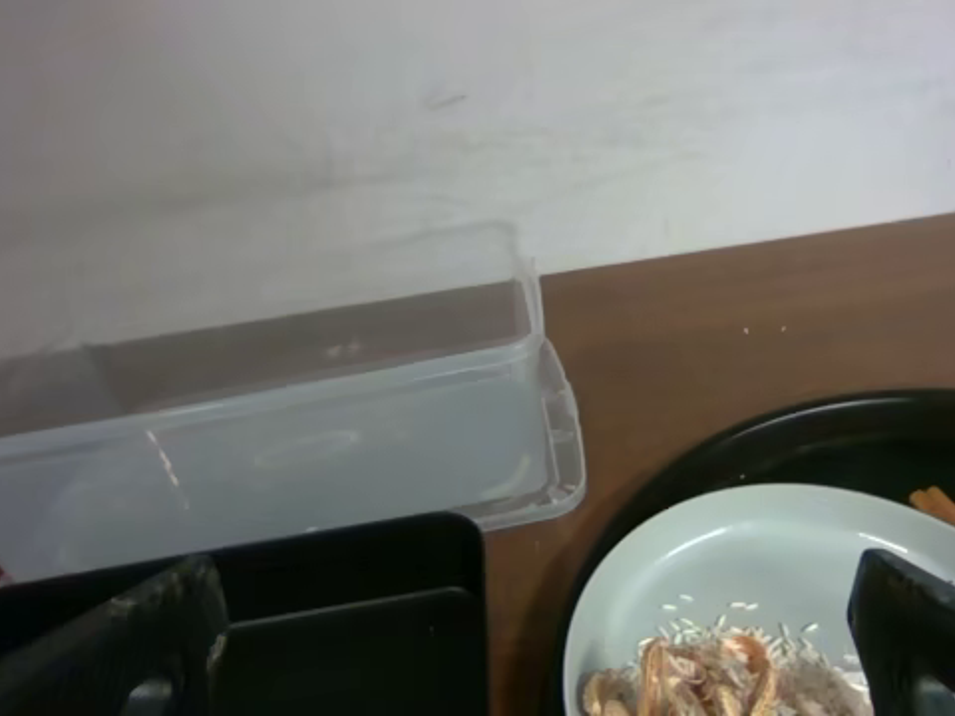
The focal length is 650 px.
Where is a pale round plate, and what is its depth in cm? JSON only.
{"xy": [761, 545], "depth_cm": 29.7}
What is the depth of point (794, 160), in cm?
58.5
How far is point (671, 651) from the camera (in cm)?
25.5
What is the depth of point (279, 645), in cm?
29.5
